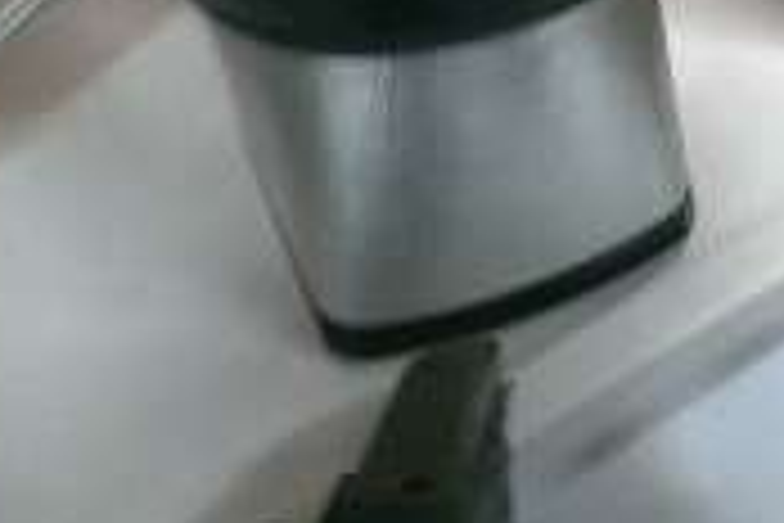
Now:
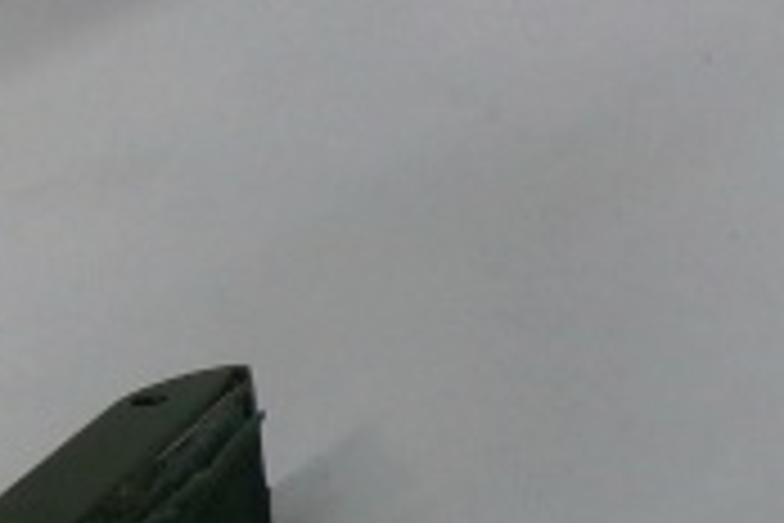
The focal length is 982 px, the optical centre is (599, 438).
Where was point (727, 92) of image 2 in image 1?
out of view
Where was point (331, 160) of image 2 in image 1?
out of view
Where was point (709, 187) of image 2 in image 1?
out of view
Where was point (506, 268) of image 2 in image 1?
out of view
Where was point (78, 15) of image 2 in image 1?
out of view
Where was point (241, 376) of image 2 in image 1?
on the gripper
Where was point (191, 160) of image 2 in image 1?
out of view
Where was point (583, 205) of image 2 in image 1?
out of view
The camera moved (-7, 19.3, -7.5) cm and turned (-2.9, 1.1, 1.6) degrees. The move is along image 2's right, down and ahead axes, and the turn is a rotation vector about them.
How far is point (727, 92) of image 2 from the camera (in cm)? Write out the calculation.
Match in image 1: out of view, so can't triangulate
Depth ≈ 13.0 cm
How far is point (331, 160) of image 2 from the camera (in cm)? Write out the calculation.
Match in image 1: out of view, so can't triangulate
Depth ≈ 12.4 cm
